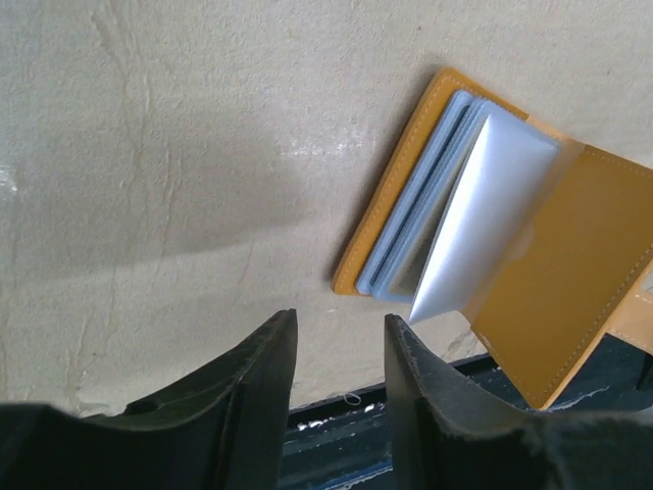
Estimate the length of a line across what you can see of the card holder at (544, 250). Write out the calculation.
Actual span ~ 10.6 cm
Edge pixels: (519, 389), (629, 161)
Apparent span = sqrt((629 - 519)**2 + (389 - 161)**2) = 253 px
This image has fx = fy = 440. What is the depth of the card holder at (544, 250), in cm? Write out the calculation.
Depth = focal length * actual span / apparent span = 440 * 10.6 / 253 = 18.4 cm
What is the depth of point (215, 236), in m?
0.167
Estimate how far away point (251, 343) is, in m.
0.110
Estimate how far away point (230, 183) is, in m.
0.158
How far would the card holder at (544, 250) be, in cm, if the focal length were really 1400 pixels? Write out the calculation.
Depth = focal length * actual span / apparent span = 1400 * 10.6 / 253 = 58.7 cm
